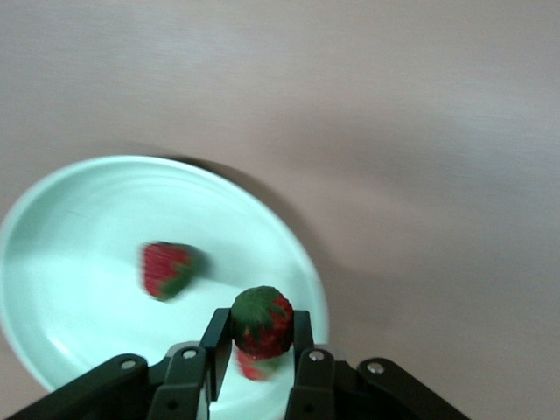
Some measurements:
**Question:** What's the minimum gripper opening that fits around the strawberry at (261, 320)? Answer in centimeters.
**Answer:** 2.7 cm

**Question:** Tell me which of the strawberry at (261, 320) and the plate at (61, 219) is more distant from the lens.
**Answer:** the plate

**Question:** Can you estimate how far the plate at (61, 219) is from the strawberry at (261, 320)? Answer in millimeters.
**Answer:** 145 mm

